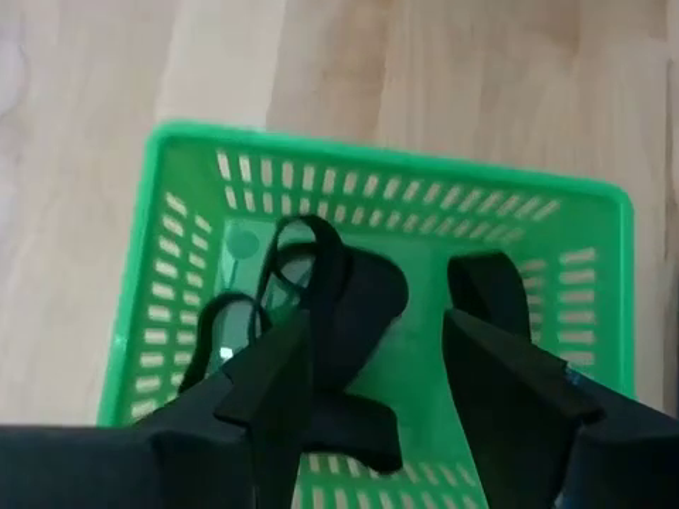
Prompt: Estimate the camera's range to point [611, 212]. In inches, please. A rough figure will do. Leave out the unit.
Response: 6

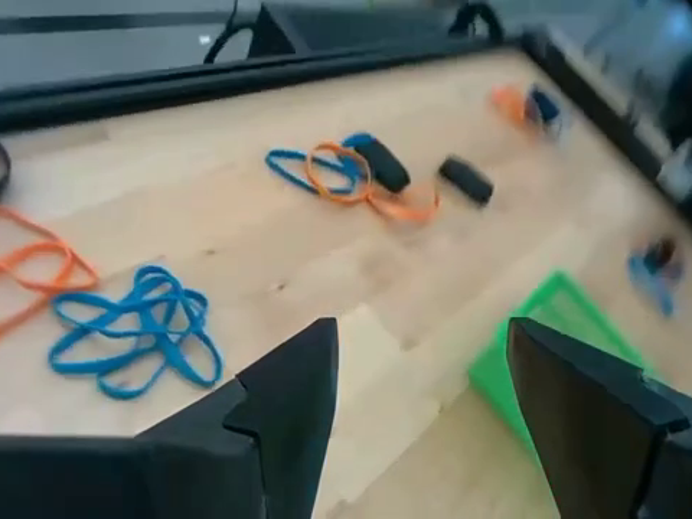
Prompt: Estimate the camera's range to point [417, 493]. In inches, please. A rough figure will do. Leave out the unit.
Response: 11

